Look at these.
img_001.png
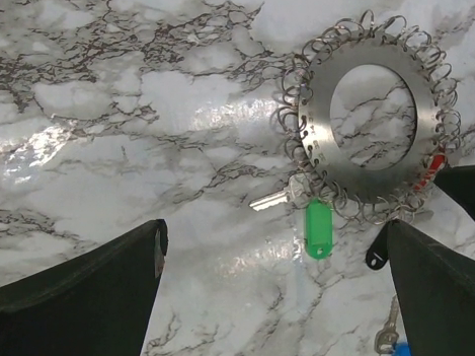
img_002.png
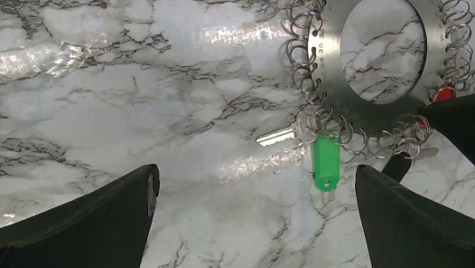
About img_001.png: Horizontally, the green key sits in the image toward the right.
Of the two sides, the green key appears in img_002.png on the right.
